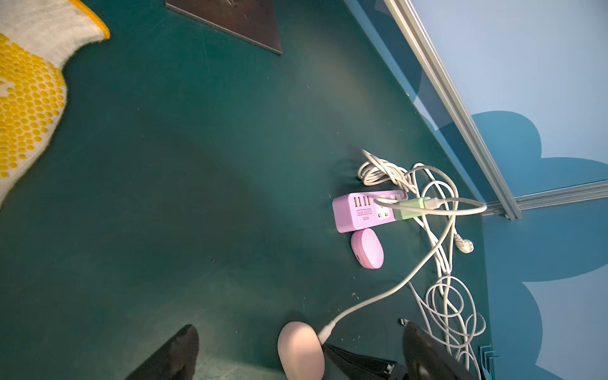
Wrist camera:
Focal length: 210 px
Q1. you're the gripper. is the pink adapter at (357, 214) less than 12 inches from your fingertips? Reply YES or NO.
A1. YES.

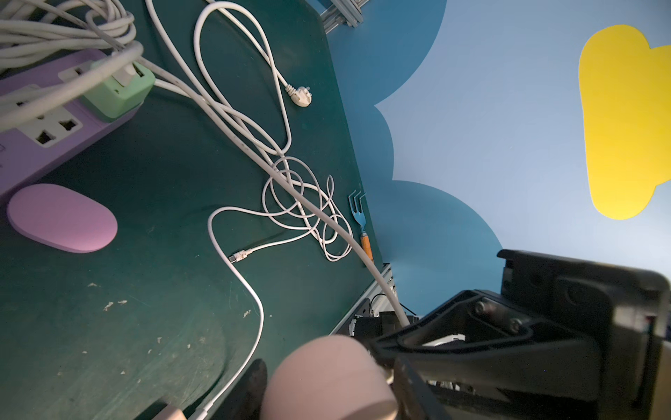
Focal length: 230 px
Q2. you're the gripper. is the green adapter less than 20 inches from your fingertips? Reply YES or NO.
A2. YES.

